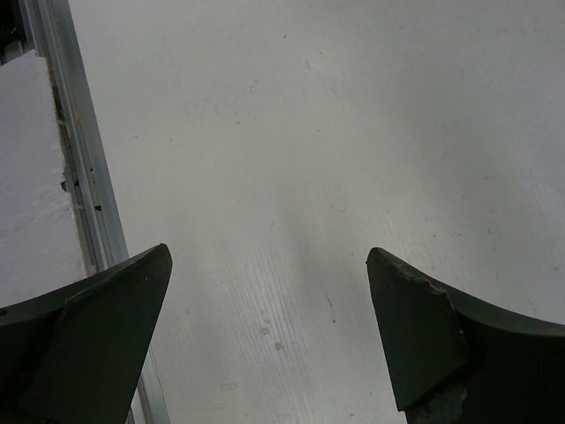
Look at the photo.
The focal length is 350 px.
In this picture, how far from the camera is the spot at pixel (521,336) in inches?
=> 2.2
Range to the spot at pixel (133,41) in inches?
=> 13.6
The spot at pixel (199,93) or the spot at pixel (430,246): which one is farther away from the camera?
=> spot at pixel (199,93)
Quick one: depth of the spot at pixel (41,191) in inches?
=> 13.3
